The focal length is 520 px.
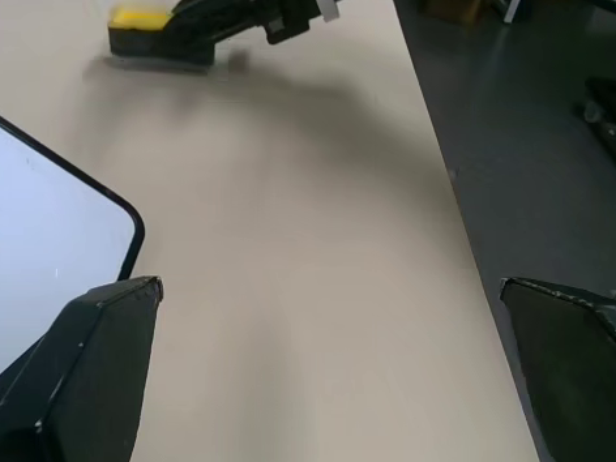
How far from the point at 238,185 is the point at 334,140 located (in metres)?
0.075

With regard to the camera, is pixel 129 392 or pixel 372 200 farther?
pixel 372 200

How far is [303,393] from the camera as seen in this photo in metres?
0.187

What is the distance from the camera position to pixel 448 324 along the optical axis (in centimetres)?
22.6

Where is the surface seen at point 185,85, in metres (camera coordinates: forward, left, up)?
(0.337, 0.080, 0.095)

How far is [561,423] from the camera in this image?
81 mm

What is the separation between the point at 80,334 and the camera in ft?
0.220

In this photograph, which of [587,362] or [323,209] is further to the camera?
[323,209]

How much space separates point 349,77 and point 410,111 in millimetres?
54

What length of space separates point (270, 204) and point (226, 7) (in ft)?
0.427

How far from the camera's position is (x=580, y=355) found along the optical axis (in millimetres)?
77

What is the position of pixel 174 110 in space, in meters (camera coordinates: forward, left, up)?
(0.313, 0.081, 0.073)

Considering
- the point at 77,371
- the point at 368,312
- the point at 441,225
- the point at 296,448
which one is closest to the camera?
the point at 77,371

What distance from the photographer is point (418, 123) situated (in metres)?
0.346

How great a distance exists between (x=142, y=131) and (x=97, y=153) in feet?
0.104

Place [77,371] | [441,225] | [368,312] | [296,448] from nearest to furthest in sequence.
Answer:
1. [77,371]
2. [296,448]
3. [368,312]
4. [441,225]

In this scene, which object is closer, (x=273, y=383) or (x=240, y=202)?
(x=273, y=383)

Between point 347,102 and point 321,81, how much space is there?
3.0 centimetres

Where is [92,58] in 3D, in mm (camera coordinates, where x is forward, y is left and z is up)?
(342, 144, 116)

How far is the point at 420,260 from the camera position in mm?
251

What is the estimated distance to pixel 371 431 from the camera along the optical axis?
0.593 feet

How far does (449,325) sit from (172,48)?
0.243 metres

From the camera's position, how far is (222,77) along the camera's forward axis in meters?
0.351
